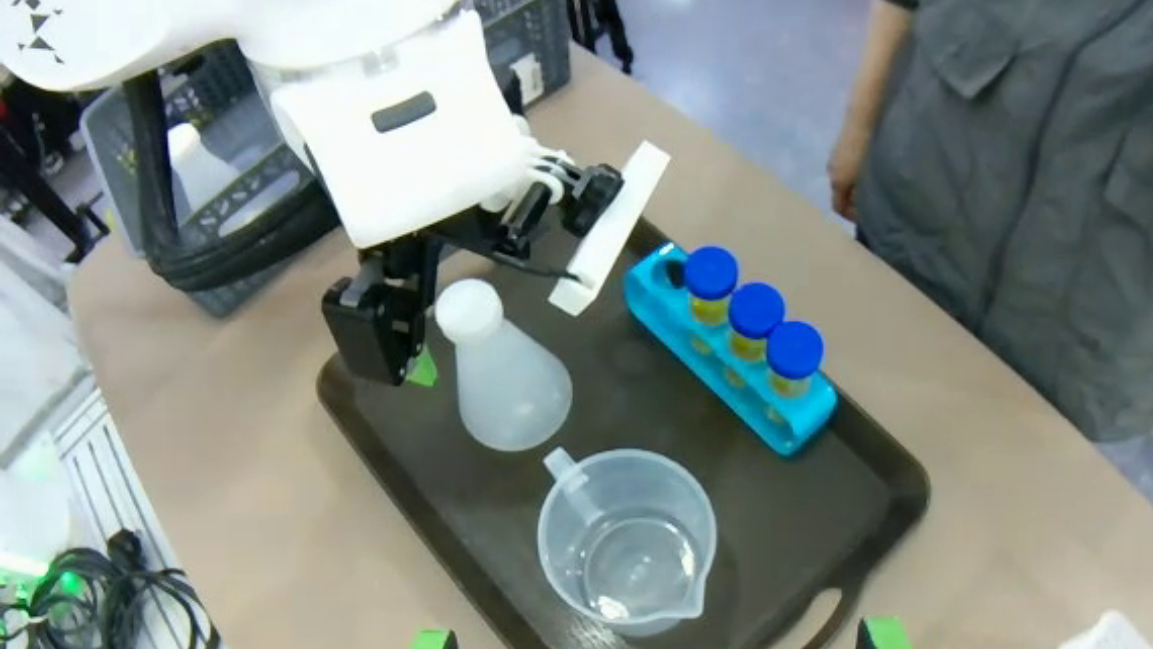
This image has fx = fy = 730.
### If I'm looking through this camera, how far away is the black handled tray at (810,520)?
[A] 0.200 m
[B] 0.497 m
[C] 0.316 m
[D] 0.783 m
B

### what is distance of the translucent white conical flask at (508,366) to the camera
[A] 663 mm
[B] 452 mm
B

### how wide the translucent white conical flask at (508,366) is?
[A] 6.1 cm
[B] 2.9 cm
A

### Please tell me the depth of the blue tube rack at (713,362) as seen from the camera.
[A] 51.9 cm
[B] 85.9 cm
A

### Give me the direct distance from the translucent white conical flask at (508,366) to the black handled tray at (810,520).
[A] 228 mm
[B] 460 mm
A

